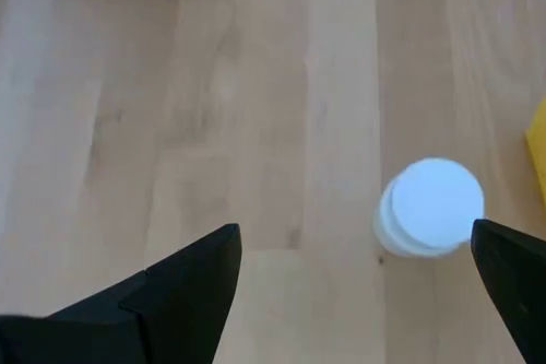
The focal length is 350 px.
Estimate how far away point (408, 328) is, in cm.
18.4
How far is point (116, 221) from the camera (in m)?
0.208
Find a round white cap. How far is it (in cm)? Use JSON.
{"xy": [439, 194], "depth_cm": 13.1}
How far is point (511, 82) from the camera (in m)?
0.213
